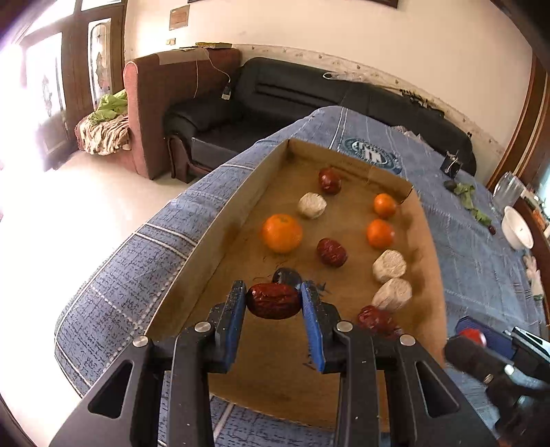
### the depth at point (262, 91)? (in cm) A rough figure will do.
128 cm

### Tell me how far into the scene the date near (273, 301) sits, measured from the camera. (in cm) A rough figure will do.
11 cm

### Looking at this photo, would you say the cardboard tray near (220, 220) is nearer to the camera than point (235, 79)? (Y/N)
Y

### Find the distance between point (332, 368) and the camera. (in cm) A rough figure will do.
6 cm

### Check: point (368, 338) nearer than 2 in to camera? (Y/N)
N

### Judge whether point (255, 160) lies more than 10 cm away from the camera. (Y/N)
Y

